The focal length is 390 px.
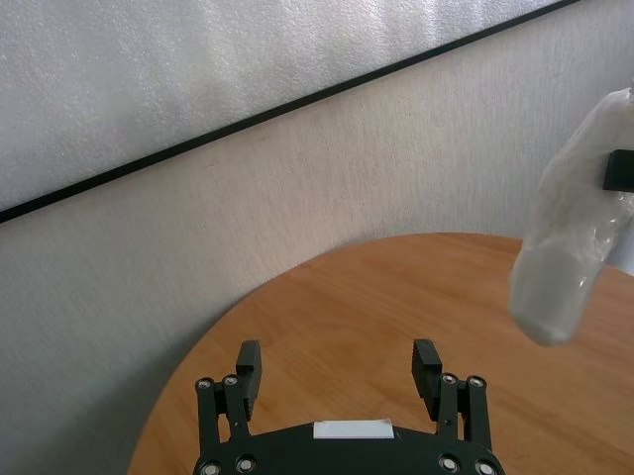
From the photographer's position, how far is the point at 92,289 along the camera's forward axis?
0.50m

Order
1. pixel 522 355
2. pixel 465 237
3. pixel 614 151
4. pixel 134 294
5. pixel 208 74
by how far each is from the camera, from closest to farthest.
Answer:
pixel 614 151 → pixel 522 355 → pixel 208 74 → pixel 134 294 → pixel 465 237

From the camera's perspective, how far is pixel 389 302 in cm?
50.5

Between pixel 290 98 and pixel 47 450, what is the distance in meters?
0.60

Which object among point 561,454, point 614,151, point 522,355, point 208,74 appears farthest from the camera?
point 208,74

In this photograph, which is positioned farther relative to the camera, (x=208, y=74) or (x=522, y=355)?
(x=208, y=74)

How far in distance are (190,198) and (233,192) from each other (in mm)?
57

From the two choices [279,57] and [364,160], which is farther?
[364,160]

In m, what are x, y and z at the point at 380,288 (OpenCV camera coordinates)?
(0.093, 0.064, 0.532)

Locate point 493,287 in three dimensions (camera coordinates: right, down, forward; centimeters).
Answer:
(22.5, 5.7, 48.0)

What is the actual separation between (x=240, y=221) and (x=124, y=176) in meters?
0.16

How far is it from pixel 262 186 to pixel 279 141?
0.07 meters

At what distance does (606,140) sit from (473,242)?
0.39 meters

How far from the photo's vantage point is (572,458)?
1.003ft

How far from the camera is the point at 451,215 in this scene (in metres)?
0.75

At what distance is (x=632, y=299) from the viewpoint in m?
0.41

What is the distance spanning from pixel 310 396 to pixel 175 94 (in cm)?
36.6

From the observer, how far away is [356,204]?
0.63m

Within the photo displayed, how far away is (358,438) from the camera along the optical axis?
0.11 meters

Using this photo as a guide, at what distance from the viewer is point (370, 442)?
10.4 centimetres

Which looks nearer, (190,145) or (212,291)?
(190,145)

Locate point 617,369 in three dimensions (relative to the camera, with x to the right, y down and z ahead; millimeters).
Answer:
(282, 118, 355)

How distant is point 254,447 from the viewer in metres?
0.10
